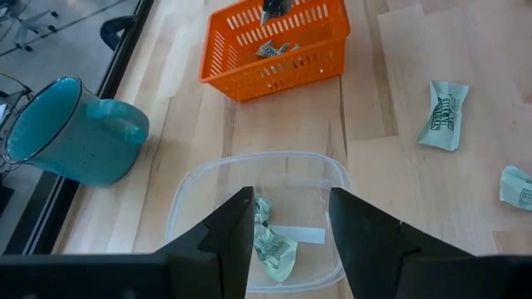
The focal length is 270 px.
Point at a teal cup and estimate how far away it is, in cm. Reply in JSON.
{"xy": [78, 133], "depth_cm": 27.6}
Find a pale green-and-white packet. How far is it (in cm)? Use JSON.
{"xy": [440, 132], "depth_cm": 20.8}
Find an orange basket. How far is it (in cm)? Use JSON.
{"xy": [248, 75], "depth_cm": 26.4}
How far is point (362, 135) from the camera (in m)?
0.239
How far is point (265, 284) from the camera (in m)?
0.211
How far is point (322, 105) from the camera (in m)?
0.270
